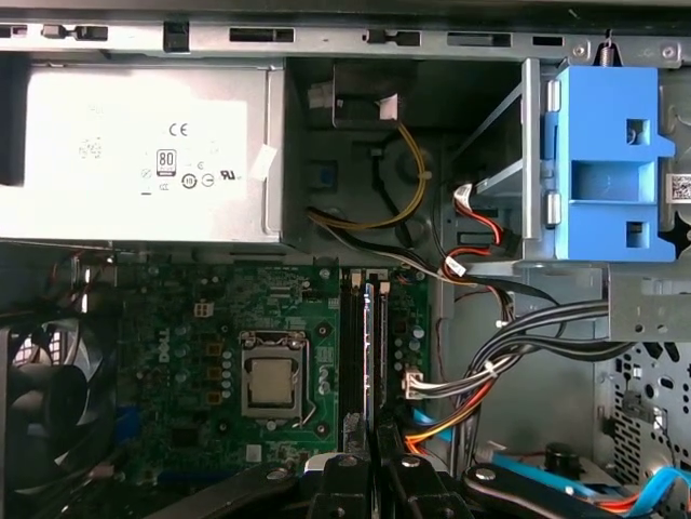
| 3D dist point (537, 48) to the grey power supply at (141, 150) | 176 millimetres |
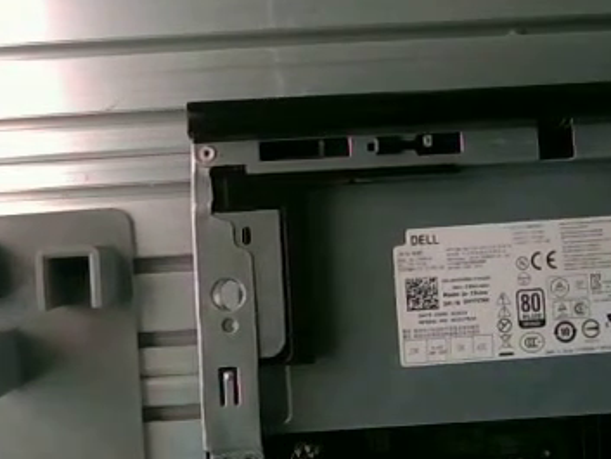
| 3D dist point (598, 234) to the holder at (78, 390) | 260 millimetres |
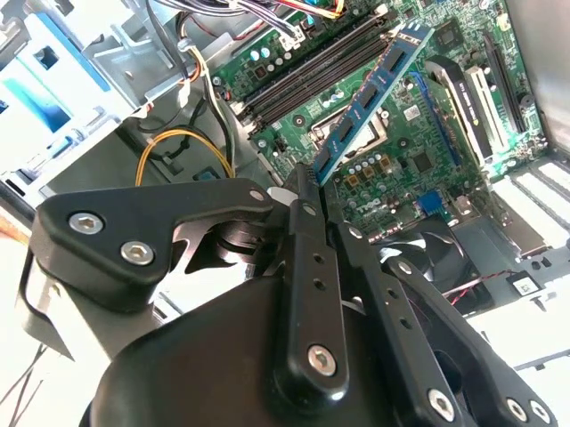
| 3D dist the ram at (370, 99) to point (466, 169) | 220 millimetres |
